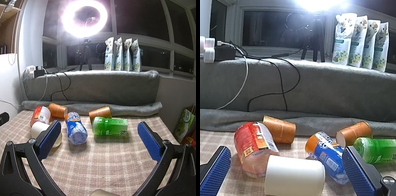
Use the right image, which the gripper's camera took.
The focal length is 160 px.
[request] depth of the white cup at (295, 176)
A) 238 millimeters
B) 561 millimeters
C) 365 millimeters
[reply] A
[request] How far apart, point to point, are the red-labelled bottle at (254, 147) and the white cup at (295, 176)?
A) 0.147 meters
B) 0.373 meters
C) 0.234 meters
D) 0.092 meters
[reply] D
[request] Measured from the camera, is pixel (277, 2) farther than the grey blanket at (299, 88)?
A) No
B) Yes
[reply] B
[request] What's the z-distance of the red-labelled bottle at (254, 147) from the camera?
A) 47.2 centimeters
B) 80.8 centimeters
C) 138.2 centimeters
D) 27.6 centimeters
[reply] D
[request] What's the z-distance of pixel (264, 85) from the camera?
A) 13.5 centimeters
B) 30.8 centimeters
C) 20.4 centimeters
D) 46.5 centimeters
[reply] D
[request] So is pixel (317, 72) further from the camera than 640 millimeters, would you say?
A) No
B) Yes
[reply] A
